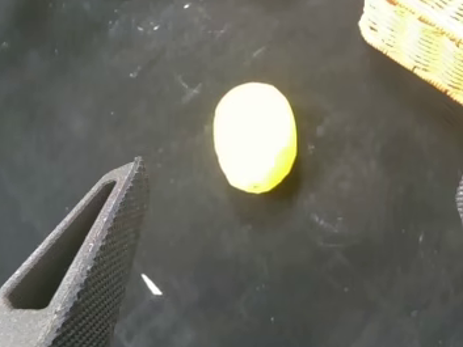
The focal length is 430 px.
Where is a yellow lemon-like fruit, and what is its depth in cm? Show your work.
Position in the image: (255, 130)
Endpoints: (255, 83), (255, 193)
Span in the image = 193 - 83 = 110 px
True span ≈ 8.4 cm
Depth = focal length · true span / span in the image = 430 · 8.4 / 110 = 32.8 cm
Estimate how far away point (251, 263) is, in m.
0.317
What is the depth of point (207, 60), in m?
0.383
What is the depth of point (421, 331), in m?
0.282
